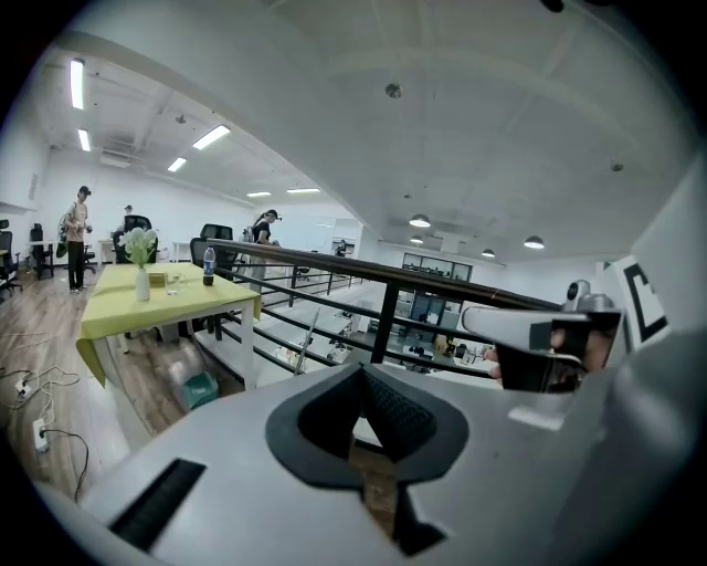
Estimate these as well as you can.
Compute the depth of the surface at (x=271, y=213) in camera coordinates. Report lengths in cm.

251.9 centimetres or so.

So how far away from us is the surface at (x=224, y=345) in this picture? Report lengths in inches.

About 48.1 inches.

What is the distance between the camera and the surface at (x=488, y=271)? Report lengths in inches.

I'd estimate 245.5 inches.

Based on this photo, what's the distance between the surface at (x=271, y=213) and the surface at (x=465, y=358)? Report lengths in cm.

approx 728.7 centimetres

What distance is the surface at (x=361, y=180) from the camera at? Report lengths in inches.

The depth is 131.9 inches.

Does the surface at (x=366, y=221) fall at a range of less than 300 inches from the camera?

Yes.

